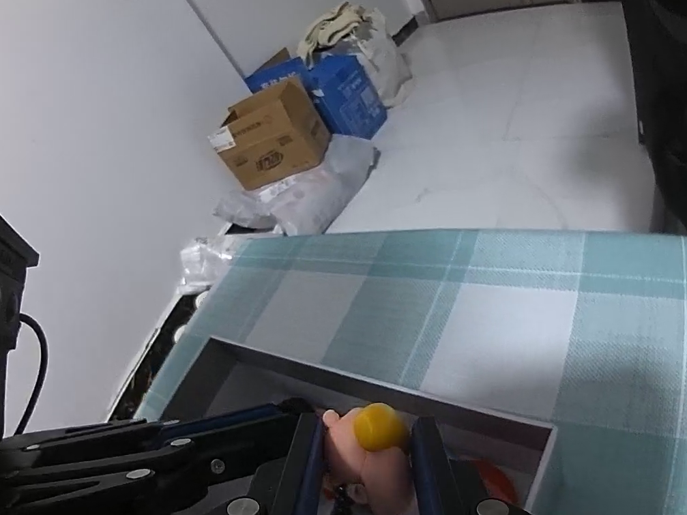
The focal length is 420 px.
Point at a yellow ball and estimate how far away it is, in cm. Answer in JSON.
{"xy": [378, 427], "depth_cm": 10.6}
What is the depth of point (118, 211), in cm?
91.6
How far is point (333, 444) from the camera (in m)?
0.111
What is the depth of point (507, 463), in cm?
16.1
